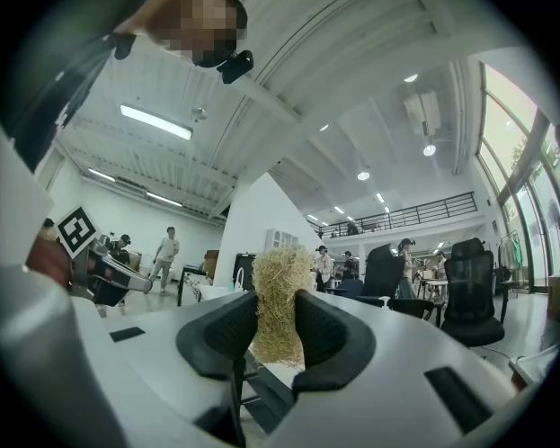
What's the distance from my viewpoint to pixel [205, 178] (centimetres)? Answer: 288.2
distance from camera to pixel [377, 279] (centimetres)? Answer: 107.6
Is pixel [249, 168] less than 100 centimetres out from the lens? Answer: no
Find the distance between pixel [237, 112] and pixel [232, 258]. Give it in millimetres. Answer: 2139
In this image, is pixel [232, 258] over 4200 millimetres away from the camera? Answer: no
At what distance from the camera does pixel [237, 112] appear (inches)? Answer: 54.8
